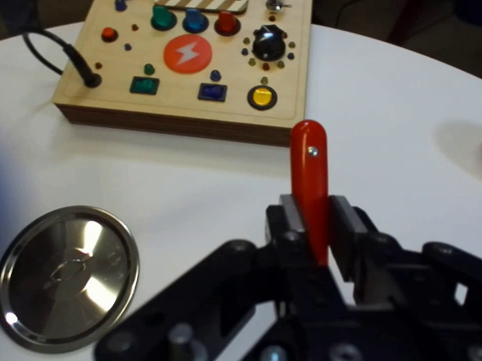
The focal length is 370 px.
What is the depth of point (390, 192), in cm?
27.9
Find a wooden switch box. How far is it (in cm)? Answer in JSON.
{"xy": [183, 112], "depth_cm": 28.8}
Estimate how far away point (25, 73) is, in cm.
34.3
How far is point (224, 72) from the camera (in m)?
0.303
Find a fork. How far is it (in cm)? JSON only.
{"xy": [309, 165], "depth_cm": 16.6}
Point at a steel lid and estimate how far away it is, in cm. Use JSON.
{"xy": [69, 278], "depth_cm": 26.2}
